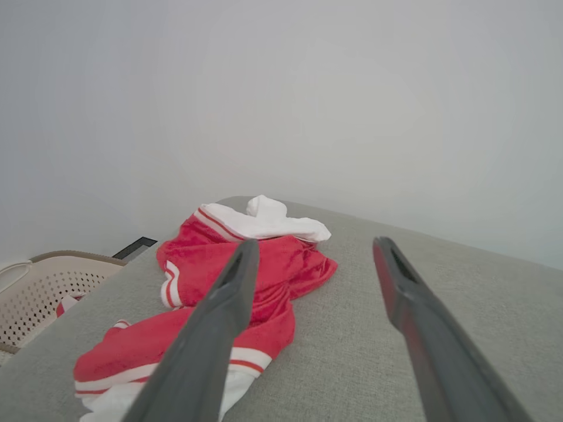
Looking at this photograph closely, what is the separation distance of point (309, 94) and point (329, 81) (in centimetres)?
4.9

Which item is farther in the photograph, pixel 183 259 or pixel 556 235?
pixel 556 235

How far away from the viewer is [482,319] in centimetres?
29.0

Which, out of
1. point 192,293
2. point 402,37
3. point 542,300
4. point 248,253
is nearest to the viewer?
point 248,253

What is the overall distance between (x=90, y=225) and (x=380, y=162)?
2.420ft

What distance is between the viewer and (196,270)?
0.284 meters

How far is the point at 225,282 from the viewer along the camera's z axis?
3.40 inches

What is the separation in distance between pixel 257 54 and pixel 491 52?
0.446 meters

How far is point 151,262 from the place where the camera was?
0.372 meters

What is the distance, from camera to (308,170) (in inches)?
25.97

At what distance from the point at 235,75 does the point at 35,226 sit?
20.41 inches

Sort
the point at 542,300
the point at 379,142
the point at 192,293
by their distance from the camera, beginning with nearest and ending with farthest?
1. the point at 192,293
2. the point at 542,300
3. the point at 379,142

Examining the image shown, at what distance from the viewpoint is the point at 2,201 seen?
564 mm

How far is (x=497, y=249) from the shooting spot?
0.605 m

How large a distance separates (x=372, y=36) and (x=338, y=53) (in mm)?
70

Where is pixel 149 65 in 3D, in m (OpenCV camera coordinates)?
(-0.292, -0.325, 0.663)

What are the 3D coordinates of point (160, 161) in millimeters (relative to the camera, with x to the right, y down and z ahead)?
(-306, -127, 770)

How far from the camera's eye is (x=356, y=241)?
42.2 centimetres

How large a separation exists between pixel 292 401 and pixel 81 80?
0.764 metres

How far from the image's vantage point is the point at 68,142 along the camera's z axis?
2.251 feet

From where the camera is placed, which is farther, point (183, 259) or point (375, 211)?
point (375, 211)

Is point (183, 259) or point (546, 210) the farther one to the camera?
point (546, 210)

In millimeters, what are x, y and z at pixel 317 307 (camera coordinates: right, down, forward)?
(39, 102, 307)
